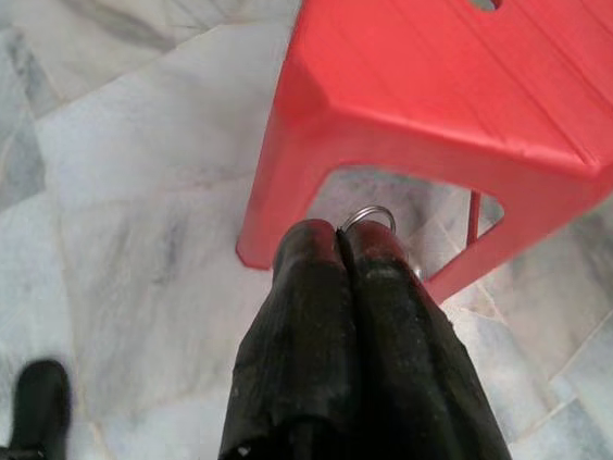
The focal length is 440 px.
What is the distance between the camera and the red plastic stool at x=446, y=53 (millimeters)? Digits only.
298
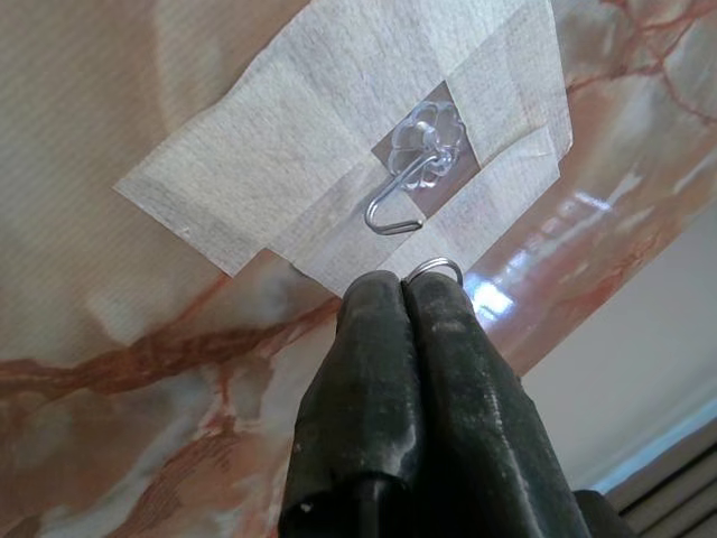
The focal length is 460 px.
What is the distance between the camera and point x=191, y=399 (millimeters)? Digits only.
121
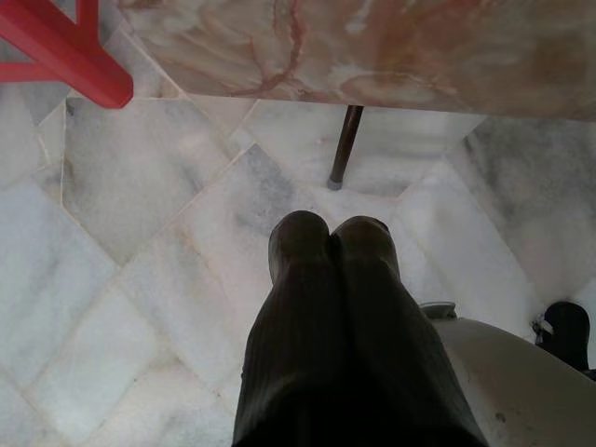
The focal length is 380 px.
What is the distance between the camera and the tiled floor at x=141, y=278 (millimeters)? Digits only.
674
